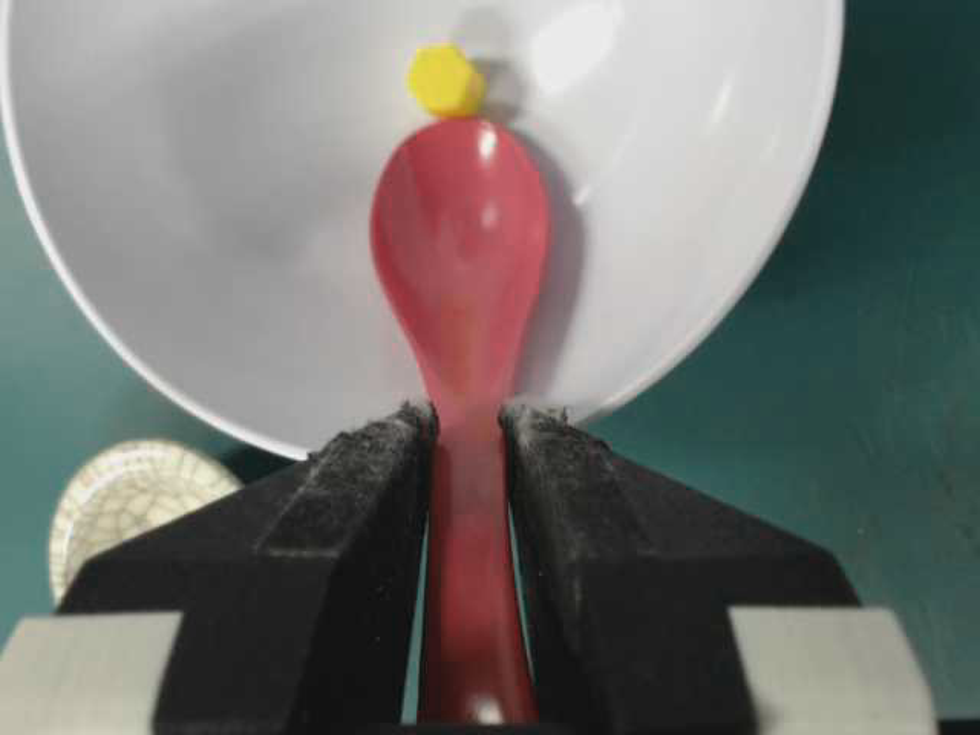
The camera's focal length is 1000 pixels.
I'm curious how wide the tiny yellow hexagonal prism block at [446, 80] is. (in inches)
0.6 in
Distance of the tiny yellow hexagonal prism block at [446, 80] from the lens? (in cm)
20.1 cm
